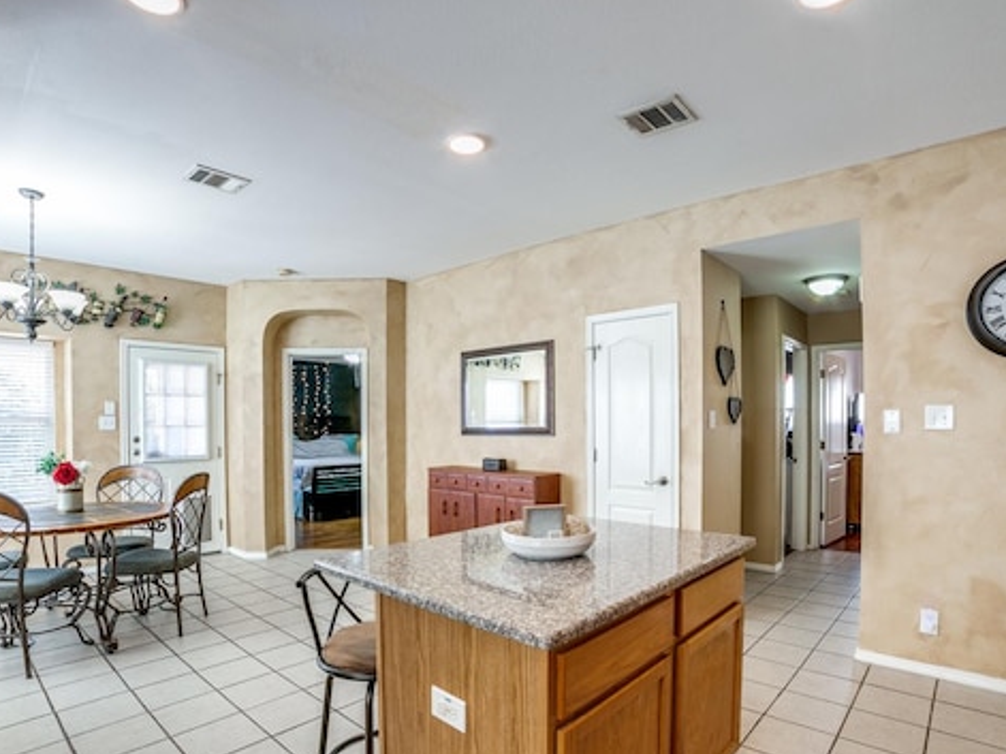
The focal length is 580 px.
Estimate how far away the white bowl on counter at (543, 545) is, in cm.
183.1
